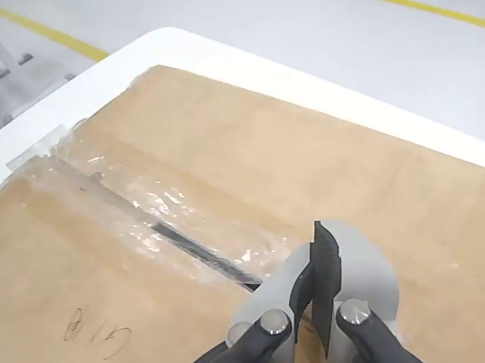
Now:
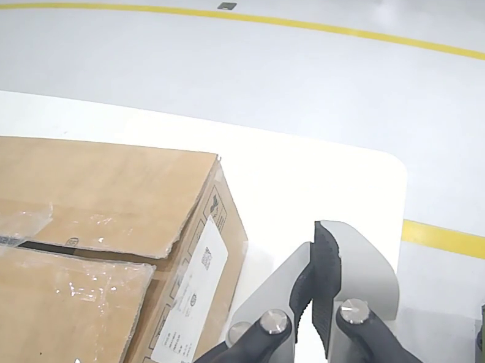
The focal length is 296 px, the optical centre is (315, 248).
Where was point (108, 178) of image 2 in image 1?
[365, 182]
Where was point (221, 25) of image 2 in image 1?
[395, 11]
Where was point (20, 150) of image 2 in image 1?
[235, 101]
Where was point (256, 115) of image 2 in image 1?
[411, 113]
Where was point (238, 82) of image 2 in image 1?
[400, 73]
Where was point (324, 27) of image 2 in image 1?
out of view
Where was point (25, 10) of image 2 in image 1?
out of view
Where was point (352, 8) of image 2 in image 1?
out of view
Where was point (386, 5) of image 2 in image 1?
out of view
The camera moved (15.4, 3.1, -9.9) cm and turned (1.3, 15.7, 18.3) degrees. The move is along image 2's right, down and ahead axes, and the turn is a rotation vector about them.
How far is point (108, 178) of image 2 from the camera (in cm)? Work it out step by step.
In image 1: (365, 182)
Lens distortion: small
With the camera's turn undone = (365, 182) rotated by (-1.3, -15.7, -18.3) degrees = (262, 189)
Parallax in x = 262 - 108 = 154 px
Pixels from centre = 262 - 315 = -53 px
Depth = (focal length · move right - pixels from centre · move ahead) / parallax = (296 · 15.4 - (-53) · (-9.9)) / 154 = (4558.4 - 524.7) / 154 = 4033.7 / 154 = 26.2 cm
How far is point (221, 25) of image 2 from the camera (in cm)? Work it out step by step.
In image 1: (395, 11)
Lens distortion: too large to triangulate
Depth by eye ≈ 188.5 cm
